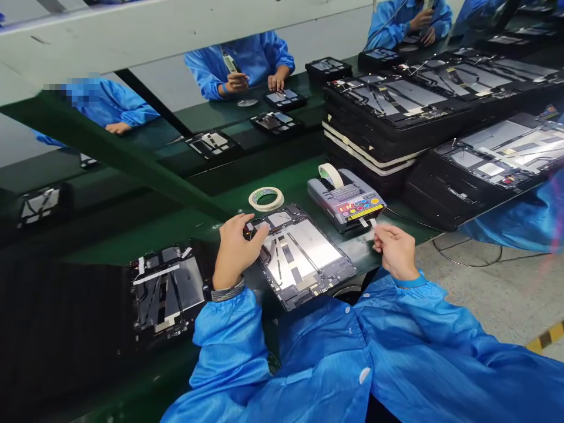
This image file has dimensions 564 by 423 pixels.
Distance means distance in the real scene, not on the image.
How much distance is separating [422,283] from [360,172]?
34.3 cm

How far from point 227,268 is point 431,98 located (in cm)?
51.1

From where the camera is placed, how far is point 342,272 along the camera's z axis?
311 millimetres

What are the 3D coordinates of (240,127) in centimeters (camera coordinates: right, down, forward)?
(-17.3, -49.2, 88.1)

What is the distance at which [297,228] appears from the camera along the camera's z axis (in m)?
0.395

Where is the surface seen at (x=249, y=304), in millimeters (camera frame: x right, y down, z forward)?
(-51, 206, 326)

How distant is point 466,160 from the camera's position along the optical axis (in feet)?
0.836

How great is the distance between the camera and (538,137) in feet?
0.777

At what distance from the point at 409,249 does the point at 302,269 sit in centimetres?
20.6

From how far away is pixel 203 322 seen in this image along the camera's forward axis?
31.1cm

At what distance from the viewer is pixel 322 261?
33.7 cm

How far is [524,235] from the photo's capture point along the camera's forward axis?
0.483 metres

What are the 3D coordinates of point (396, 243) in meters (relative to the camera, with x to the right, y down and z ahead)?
(0.215, 0.080, 0.309)

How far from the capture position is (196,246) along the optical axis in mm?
503

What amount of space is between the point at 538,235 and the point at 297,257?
0.833 meters

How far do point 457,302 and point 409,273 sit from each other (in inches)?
38.60

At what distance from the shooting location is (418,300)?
27.9cm

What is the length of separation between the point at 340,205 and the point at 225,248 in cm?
23.3
